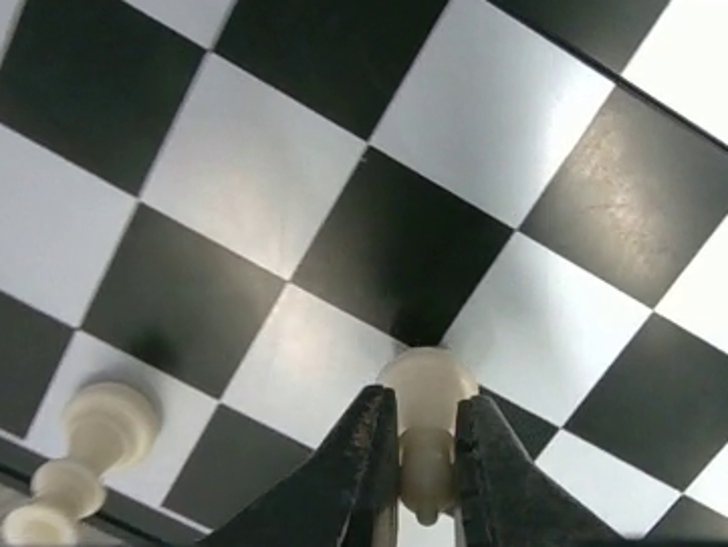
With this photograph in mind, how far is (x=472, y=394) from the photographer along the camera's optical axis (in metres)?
0.15

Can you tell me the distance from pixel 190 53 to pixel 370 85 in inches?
1.24

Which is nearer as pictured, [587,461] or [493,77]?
[493,77]

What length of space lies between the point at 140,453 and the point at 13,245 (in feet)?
0.16

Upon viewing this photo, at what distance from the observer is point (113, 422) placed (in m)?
0.18

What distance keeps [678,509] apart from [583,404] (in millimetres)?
34

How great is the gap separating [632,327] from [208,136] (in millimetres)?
88

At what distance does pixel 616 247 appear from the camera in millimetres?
160

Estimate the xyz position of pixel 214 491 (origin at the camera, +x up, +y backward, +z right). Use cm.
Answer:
(-4.7, -19.1, -3.2)

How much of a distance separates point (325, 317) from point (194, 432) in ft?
0.13

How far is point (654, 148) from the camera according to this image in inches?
6.00

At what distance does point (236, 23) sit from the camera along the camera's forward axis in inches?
5.99

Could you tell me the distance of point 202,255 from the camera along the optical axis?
17.0 cm

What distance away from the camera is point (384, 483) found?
10.6 centimetres

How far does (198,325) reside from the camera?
176mm

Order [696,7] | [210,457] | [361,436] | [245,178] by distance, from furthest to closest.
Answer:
[210,457], [245,178], [696,7], [361,436]

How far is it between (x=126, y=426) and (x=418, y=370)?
0.208 ft

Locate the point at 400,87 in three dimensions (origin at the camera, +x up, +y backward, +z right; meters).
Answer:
(0.032, -0.153, 0.007)

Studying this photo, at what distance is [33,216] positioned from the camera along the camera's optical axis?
0.17 metres

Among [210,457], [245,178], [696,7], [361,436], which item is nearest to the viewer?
[361,436]

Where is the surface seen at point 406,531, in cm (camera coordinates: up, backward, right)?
(-5.7, -19.1, 1.0)

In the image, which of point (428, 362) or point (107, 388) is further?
point (107, 388)

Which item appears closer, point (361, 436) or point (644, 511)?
point (361, 436)
